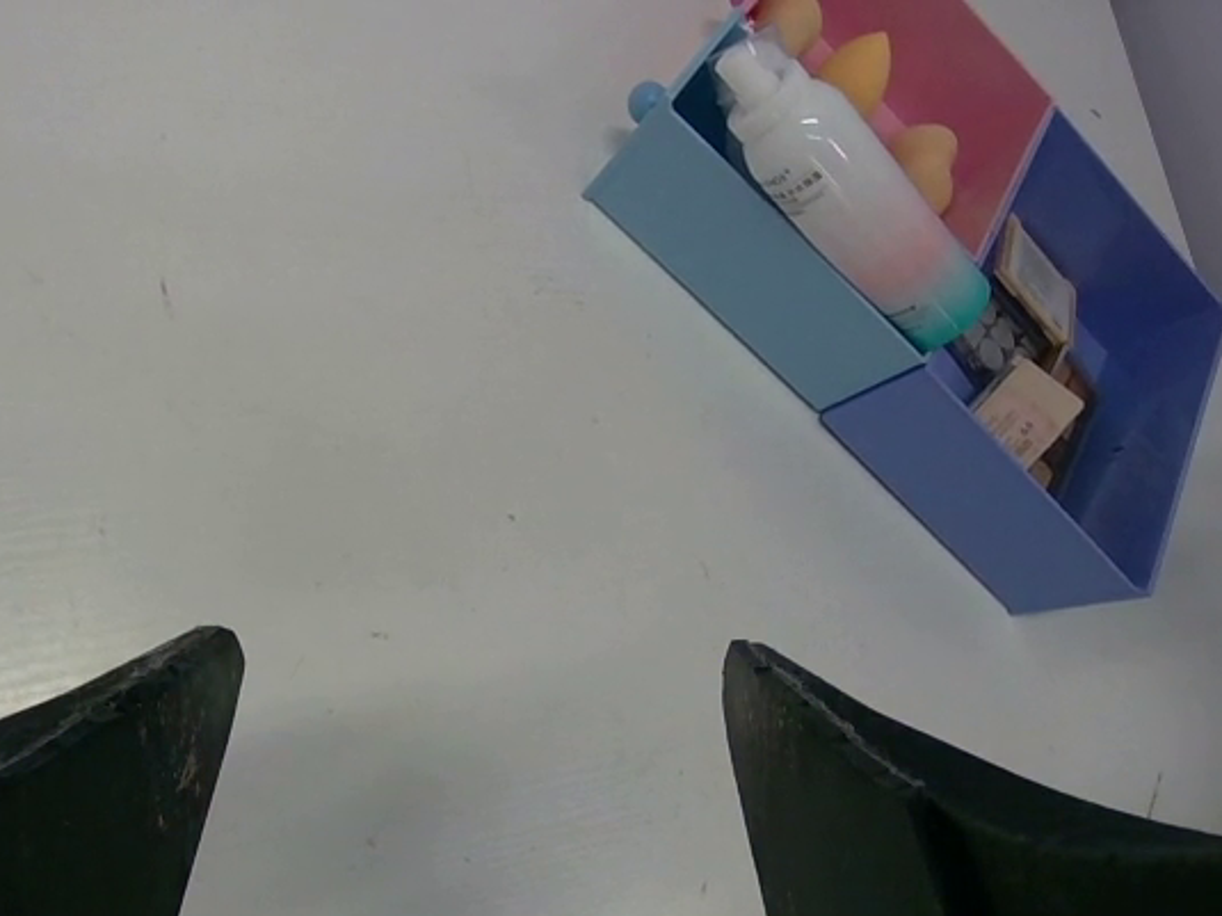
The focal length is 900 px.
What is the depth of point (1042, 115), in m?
0.489
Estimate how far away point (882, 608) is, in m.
0.459
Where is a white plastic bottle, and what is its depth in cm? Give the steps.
Pixel: (814, 154)
Opposite edges: (724, 51), (964, 330)
Size in the image = √((964 − 724)² + (330 − 51)²) = 368 px
Actual size ≈ 15.7 cm
Depth = focal length × actual size / size in the image = 900 × 15.7 / 368 = 38.4 cm
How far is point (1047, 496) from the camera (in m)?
0.420
